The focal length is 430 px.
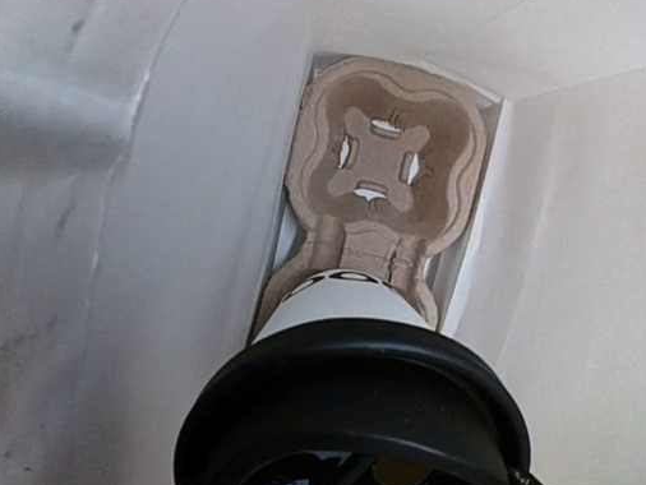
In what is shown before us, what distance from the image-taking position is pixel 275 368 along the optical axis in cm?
8.6

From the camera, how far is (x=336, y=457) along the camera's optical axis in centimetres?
7.6

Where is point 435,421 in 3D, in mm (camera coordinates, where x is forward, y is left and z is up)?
(75, -21, -34)

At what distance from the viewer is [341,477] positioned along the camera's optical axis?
0.249ft

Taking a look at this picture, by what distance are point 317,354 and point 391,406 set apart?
0.061 feet

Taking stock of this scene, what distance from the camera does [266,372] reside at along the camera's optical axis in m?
0.086

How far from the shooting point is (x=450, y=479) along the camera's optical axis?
7.5 centimetres

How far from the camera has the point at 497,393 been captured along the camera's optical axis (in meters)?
0.087

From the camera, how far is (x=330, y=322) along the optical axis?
9.2 centimetres

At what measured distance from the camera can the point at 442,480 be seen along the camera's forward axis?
0.076m

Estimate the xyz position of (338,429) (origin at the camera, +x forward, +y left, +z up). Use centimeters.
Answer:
(7.0, -0.2, -3.2)

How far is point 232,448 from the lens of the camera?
2.95 inches

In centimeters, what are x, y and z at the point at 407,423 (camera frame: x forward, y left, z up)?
(7.2, -1.5, -3.2)
